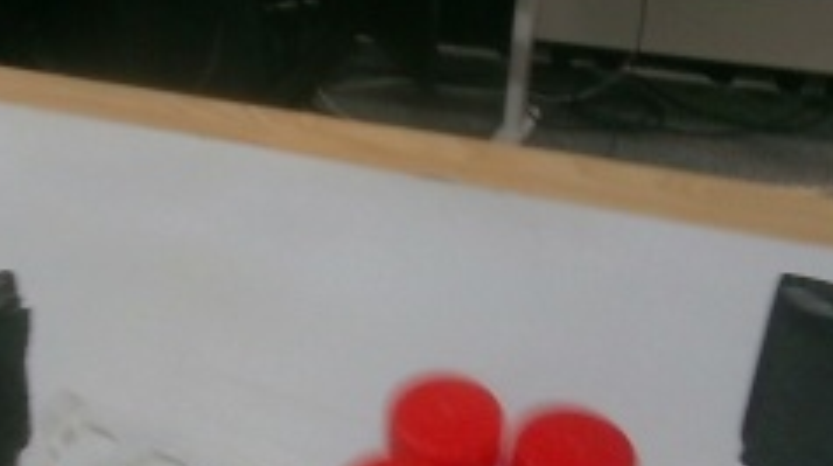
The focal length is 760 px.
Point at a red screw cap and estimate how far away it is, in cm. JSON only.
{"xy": [446, 408], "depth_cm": 13.3}
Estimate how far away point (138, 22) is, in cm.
163.3
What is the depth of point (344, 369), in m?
0.326
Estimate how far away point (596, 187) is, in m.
0.473
